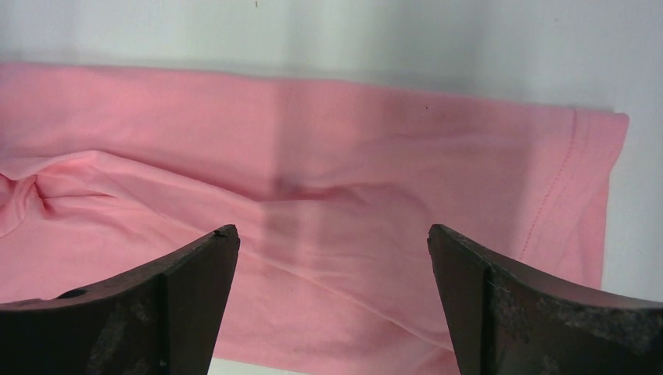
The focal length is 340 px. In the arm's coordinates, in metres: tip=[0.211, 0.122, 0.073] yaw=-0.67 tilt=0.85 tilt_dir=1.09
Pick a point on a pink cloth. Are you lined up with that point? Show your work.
Pink cloth: at (152, 155)
Where the gripper would land if lowered vertically: (356, 215)
Offset right in the picture ≈ -0.146 m
Offset up in the picture ≈ 0.041 m
Picture right, in the arm's axes = (cos(yaw), sin(yaw)) = (cos(-0.67), sin(-0.67)) = (0.784, -0.621)
Picture up, in the arm's axes = (-sin(yaw), cos(yaw)) = (0.621, 0.784)
Move = offset right × picture right + offset up × picture up = -0.146 × (0.784, -0.621) + 0.041 × (0.621, 0.784) = (-0.089, 0.123) m
Target = tip + move = (0.211, 0.122) + (-0.089, 0.123) = (0.122, 0.245) m
Distance to move = √((-0.089)² + 0.123²) = 0.152 m
Lined up (within 0.02 m)? 0.152 ≥ 0.02, so no
